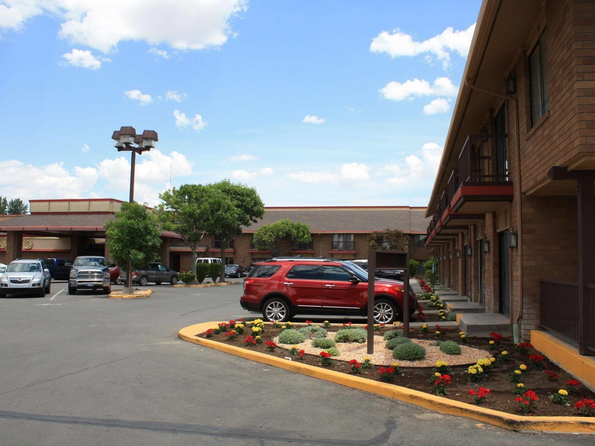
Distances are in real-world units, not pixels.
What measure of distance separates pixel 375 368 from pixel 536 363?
2.38 metres

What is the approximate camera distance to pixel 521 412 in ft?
19.1

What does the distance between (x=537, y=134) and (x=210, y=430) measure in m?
7.06

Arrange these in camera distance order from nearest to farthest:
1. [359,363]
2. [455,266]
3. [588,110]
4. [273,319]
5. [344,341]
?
1. [588,110]
2. [359,363]
3. [344,341]
4. [273,319]
5. [455,266]

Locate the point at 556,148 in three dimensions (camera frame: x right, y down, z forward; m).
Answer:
(3.76, -1.08, 7.79)

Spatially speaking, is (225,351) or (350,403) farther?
(225,351)

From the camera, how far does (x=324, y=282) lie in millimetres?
13869

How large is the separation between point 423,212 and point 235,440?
57785mm

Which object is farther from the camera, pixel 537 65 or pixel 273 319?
pixel 273 319

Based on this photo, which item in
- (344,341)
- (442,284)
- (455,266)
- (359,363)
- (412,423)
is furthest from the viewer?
(442,284)

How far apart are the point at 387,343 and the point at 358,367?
5.85 ft

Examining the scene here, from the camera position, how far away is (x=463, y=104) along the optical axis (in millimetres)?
12532

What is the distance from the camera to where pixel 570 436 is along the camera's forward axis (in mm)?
5342

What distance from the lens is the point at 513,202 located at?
1057 centimetres

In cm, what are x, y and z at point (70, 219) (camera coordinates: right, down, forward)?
(-1842, -26, 4352)

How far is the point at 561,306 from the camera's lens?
853cm

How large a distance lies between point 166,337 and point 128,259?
14.6 meters

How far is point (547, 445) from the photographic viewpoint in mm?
5068

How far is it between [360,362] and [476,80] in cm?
675

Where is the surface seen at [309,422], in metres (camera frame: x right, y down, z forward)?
(0.13, 2.12, 5.72)

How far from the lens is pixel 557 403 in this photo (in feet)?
20.1

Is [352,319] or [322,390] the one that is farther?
[352,319]

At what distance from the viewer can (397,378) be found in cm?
755
